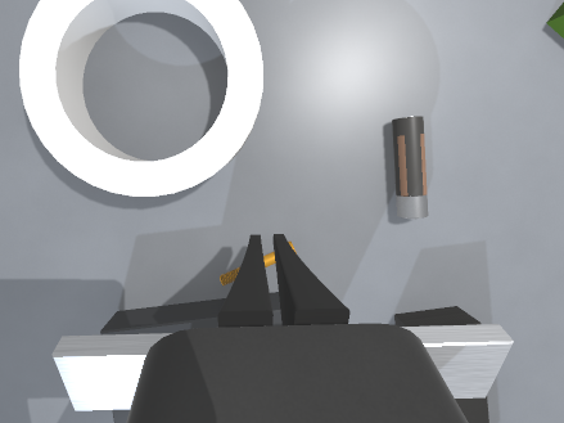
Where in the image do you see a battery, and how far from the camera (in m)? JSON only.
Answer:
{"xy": [410, 167], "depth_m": 0.163}

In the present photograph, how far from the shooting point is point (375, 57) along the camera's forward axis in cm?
16.6

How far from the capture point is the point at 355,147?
0.566 feet

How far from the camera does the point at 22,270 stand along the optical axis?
16.2cm

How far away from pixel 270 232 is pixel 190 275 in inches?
1.92

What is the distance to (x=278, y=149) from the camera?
0.550 ft

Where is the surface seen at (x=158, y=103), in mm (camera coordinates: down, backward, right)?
(-56, -156, -64)

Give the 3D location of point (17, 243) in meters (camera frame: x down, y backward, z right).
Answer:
(0.017, -0.159, -0.141)

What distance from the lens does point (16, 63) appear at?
0.144 m

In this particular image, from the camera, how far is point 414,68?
0.169 metres

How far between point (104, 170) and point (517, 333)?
23.3cm

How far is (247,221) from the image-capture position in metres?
0.172

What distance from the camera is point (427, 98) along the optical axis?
17.3 cm
